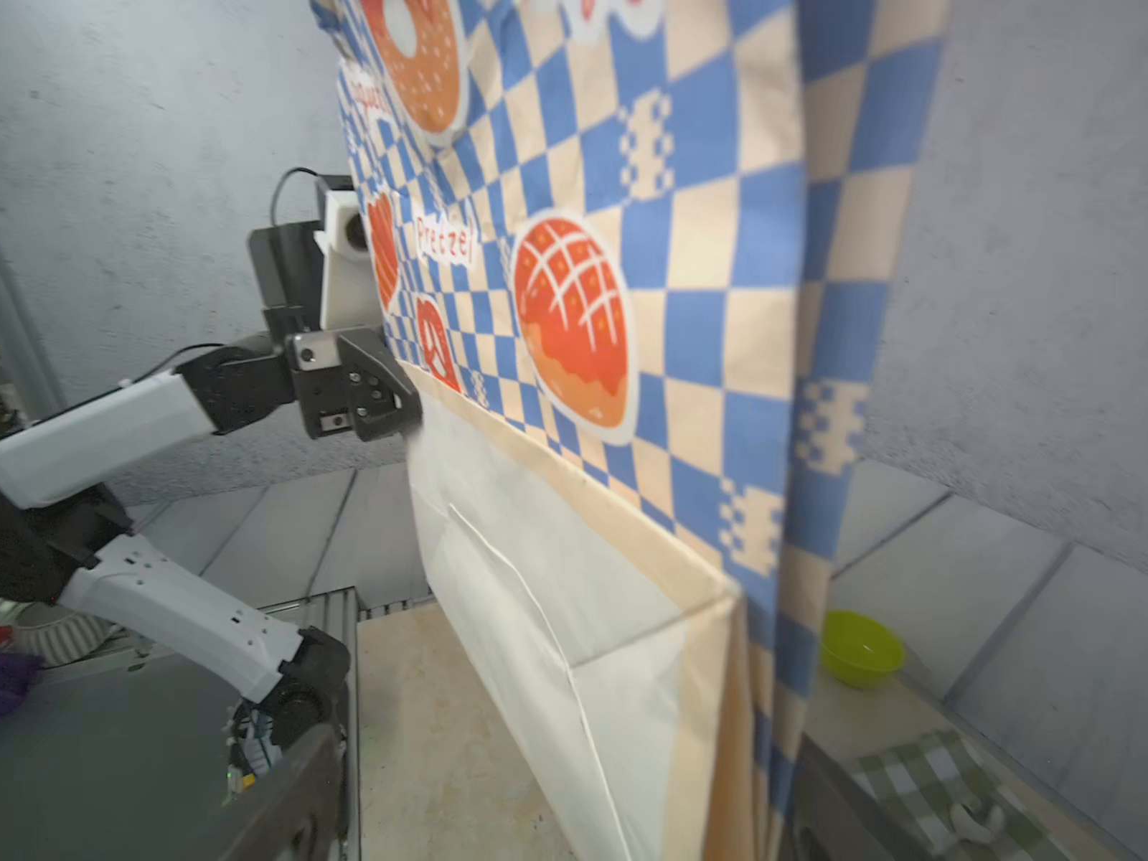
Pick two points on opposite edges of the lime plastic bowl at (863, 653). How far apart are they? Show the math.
Actual span ≈ 9.6 cm
Edges: (843, 682), (874, 620)
Apparent span = √((874 - 843)² + (682 - 620)²) = 69 px
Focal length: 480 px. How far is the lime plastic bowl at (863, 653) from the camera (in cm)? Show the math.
Distance = focal length × actual span / apparent span = 480 × 9.6 / 69 = 66.8 cm
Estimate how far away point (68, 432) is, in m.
0.358
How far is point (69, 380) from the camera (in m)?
0.589
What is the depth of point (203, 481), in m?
0.663
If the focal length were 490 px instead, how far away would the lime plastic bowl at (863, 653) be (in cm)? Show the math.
Distance = focal length × actual span / apparent span = 490 × 9.6 / 69 = 68.2 cm
